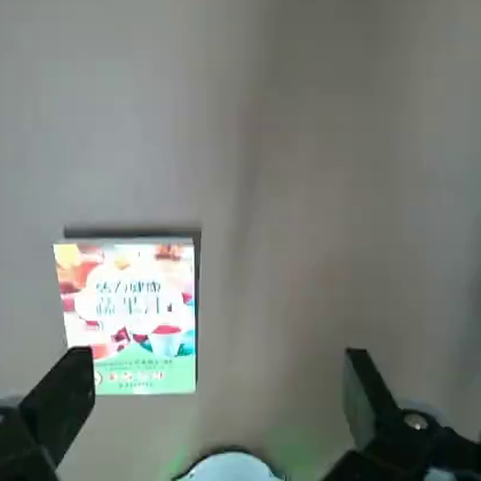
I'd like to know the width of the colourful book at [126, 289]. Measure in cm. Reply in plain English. The width of the colourful book at [126, 289] is 17 centimetres.
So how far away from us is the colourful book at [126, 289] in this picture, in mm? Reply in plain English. The estimated depth of the colourful book at [126, 289] from the camera is 575 millimetres.
